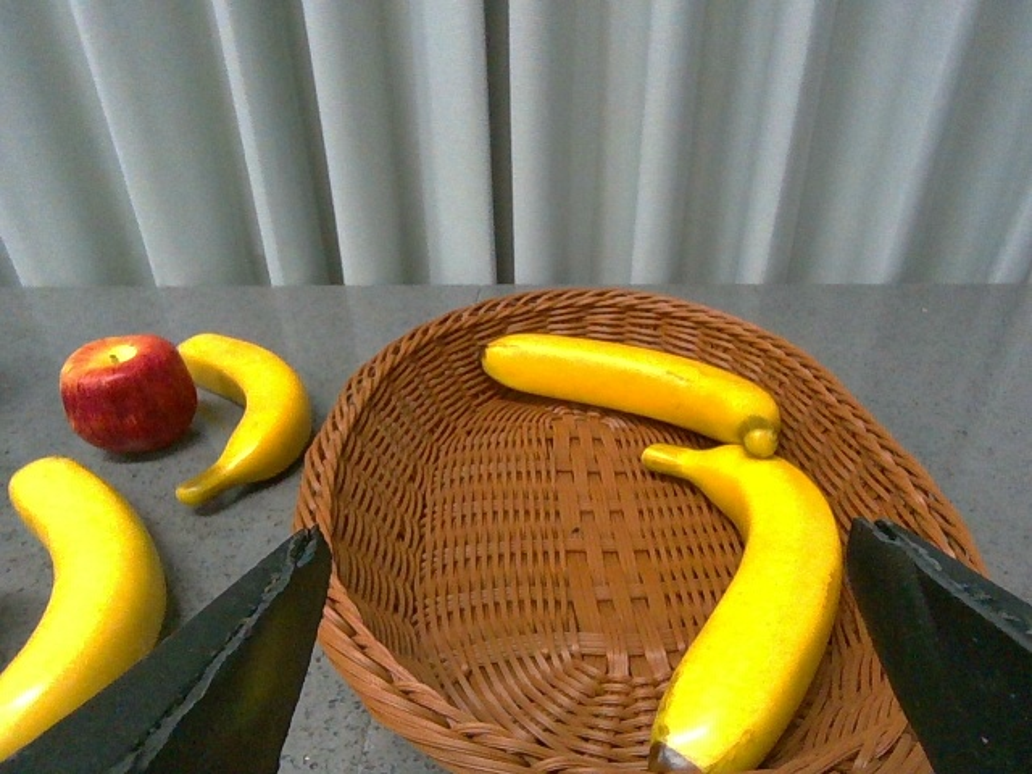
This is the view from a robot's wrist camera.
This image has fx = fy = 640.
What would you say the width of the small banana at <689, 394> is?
approximately 4 centimetres
